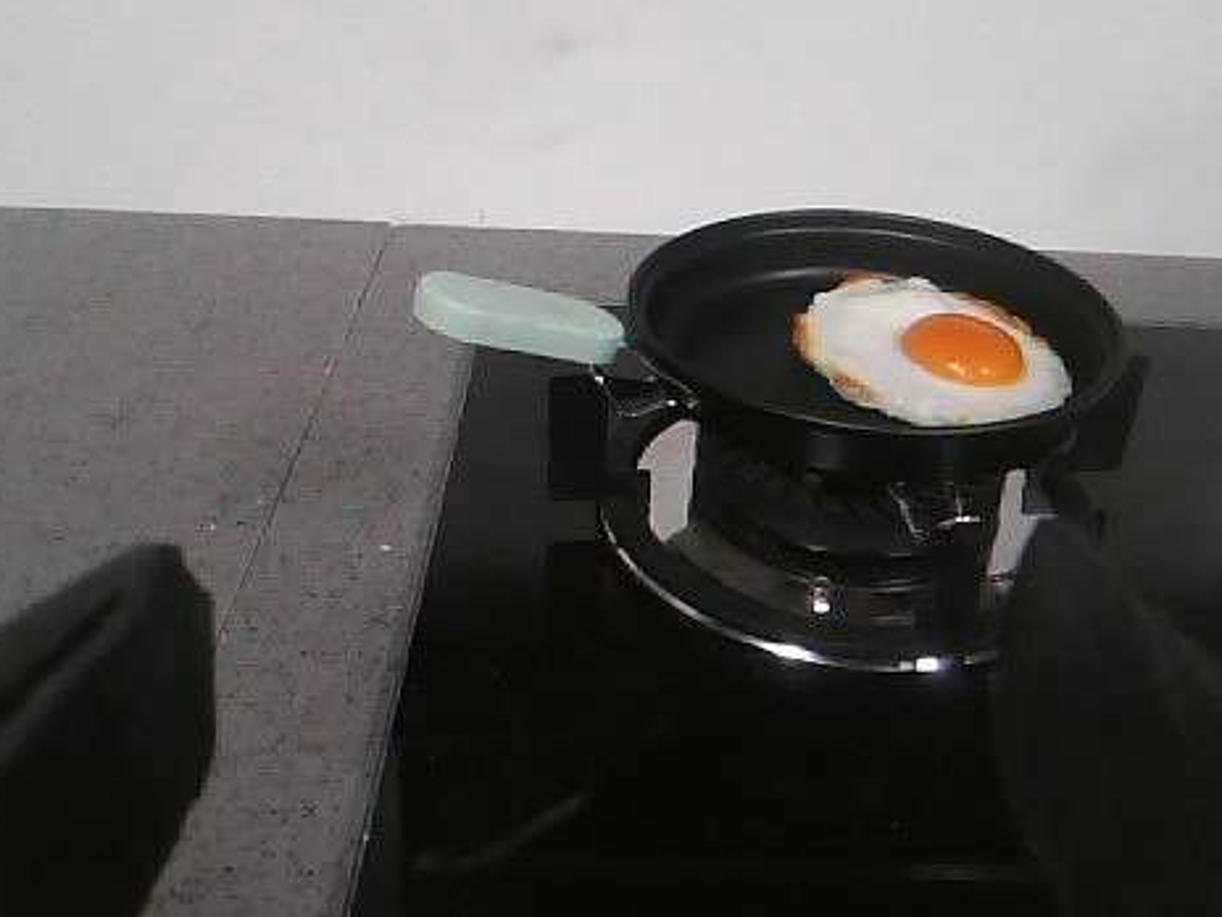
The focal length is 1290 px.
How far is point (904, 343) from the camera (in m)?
0.44
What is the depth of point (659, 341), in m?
0.41
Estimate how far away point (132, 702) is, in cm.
9.1
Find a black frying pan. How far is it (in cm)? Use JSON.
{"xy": [717, 299], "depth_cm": 48.8}
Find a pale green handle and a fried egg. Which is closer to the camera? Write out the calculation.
Pale green handle: pixel (475, 312), depth ≈ 36.2 cm
Fried egg: pixel (928, 354), depth ≈ 43.1 cm
Comparison: 36.2 < 43.1
Closer to the camera: pale green handle
